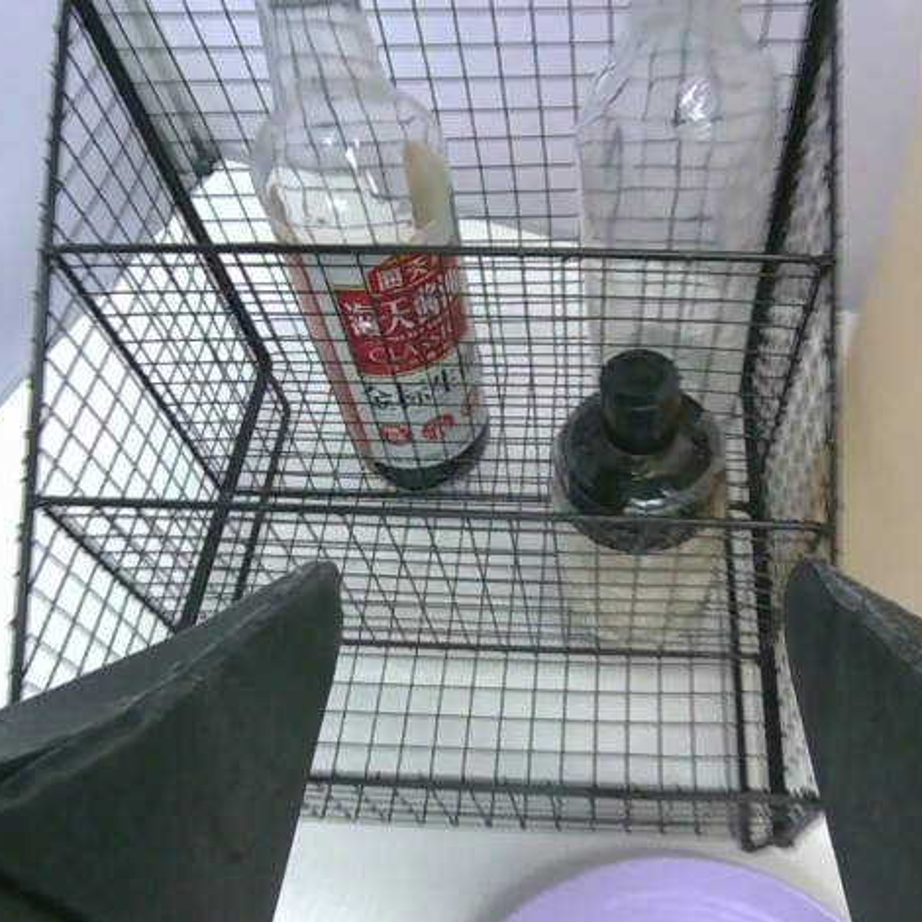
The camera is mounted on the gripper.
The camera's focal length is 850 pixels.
If the small black-capped jar at (638, 460) gets towed away from the middle of the image, which side goes first, right or left? Right.
If a vertical line is drawn on the image halfway between the small black-capped jar at (638, 460) and the red-labelled bottle at (401, 332), is the small black-capped jar at (638, 460) to its right or left? Right.
